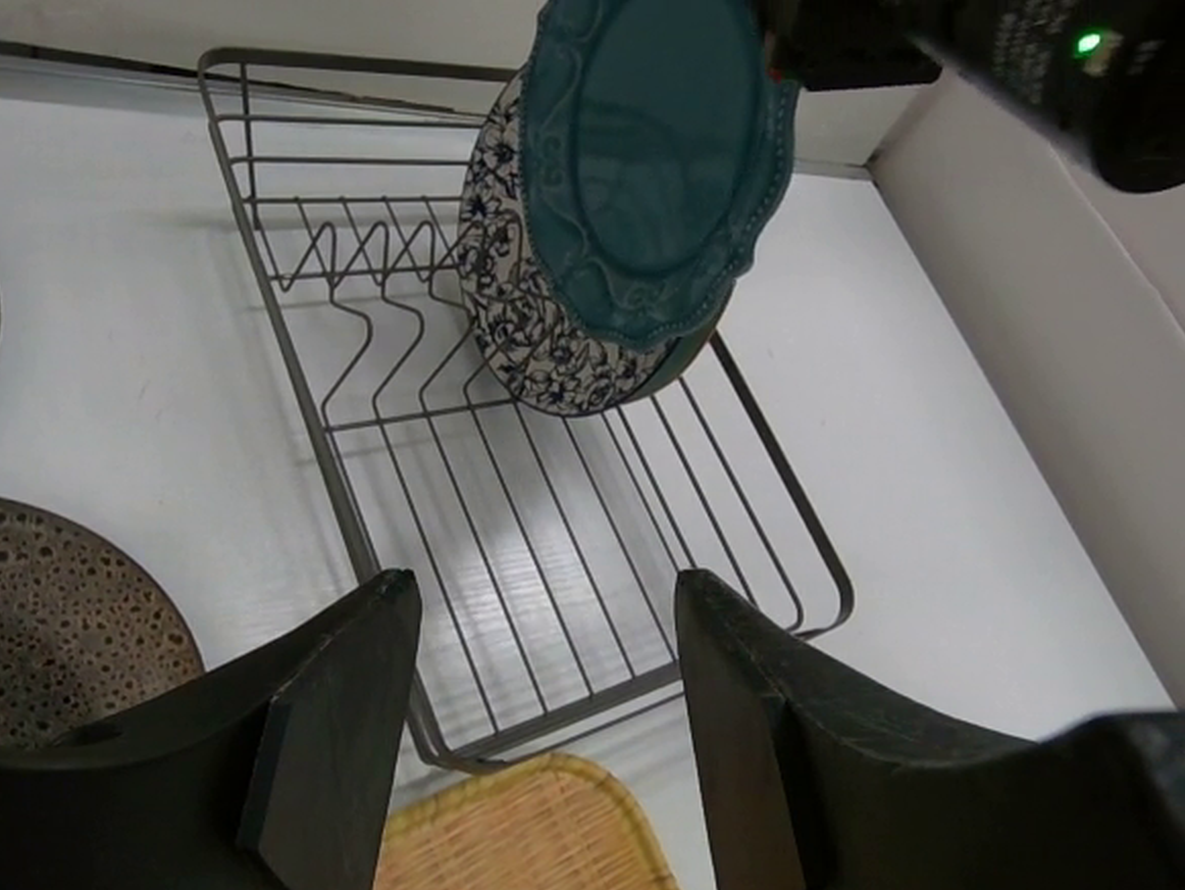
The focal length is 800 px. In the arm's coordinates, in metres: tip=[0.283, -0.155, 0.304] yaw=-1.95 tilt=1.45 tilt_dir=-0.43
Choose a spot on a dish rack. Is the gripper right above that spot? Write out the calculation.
Dish rack: pixel (531, 548)
Going straight down, the gripper lands at: (323, 822)
Offset right in the image ≈ 0.099 m
Offset up in the image ≈ 0.164 m
Image right, in the arm's axes = (cos(yaw), sin(yaw)) = (cos(-1.95), sin(-1.95)) = (-0.370, -0.929)
Image up, in the arm's axes = (-sin(yaw), cos(yaw)) = (0.929, -0.370)
Move = offset right × image right + offset up × image up = 0.099 × (-0.370, -0.929) + 0.164 × (0.929, -0.370) = (0.116, -0.153) m
Target = tip + move = (0.283, -0.155) + (0.116, -0.153) = (0.399, -0.308) m
Length of the move = √(0.116² + (-0.153)²) = 0.192 m
Lined up (within 0.02 m)? 0.192 ≥ 0.02, so no
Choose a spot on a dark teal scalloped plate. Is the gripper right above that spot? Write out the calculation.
Dark teal scalloped plate: pixel (651, 166)
Going straight down, the gripper lands at: (323, 822)
Offset right in the image ≈ 0.085 m
Offset up in the image ≈ 0.276 m
Image right, in the arm's axes = (cos(yaw), sin(yaw)) = (cos(-1.95), sin(-1.95)) = (-0.370, -0.929)
Image up, in the arm's axes = (-sin(yaw), cos(yaw)) = (0.929, -0.370)
Move = offset right × image right + offset up × image up = 0.085 × (-0.370, -0.929) + 0.276 × (0.929, -0.370) = (0.225, -0.181) m
Target = tip + move = (0.283, -0.155) + (0.225, -0.181) = (0.508, -0.336) m
Length of the move = √(0.225² + (-0.181)²) = 0.289 m
Lined up (within 0.02 m)? 0.289 ≥ 0.02, so no
